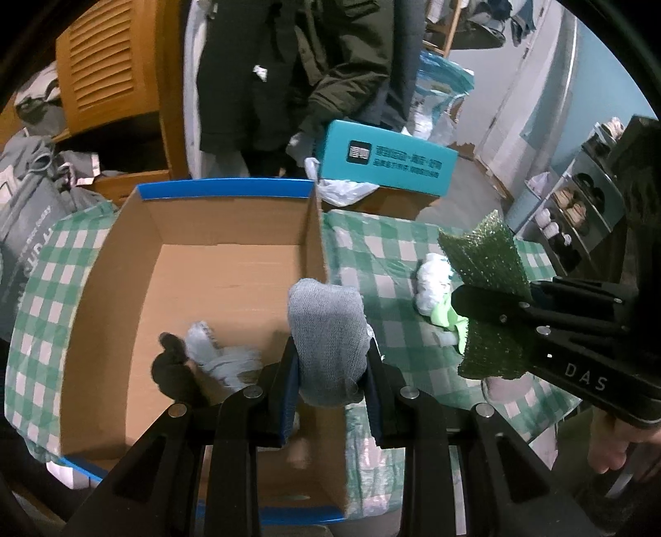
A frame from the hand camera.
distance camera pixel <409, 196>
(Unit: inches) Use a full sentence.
The distance between the lens and pixel <409, 196> is 24 inches.

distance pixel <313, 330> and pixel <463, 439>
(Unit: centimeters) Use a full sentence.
As the crow flies, pixel <313, 330> to pixel <463, 439> is 7 centimeters.

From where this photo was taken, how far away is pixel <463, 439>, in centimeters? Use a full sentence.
From where the picture was taken, pixel <463, 439> is about 6 centimeters away.

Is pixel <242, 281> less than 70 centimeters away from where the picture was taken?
yes

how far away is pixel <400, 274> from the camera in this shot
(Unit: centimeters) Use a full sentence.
The z-distance from the camera to pixel <400, 274> is 36 centimeters.

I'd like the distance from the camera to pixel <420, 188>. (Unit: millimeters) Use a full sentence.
In camera coordinates, pixel <420, 188> has a depth of 582 millimeters.

